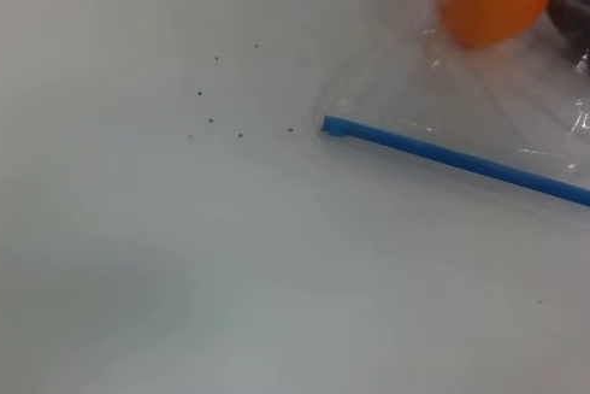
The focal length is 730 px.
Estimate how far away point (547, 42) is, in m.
0.53
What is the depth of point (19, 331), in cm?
39.3
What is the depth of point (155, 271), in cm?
41.6
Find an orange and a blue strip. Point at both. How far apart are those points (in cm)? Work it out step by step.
Orange: at (477, 23), depth: about 52.0 cm
Blue strip: at (338, 127), depth: about 47.8 cm
Difference in the image plane: about 13.2 cm
Depth difference = 52.0 - 47.8 = 4.2 cm
Total distance = sqrt(difference in the image plane^2 + depth difference^2) = sqrt(13.2^2 + 4.2^2) = 13.9 cm
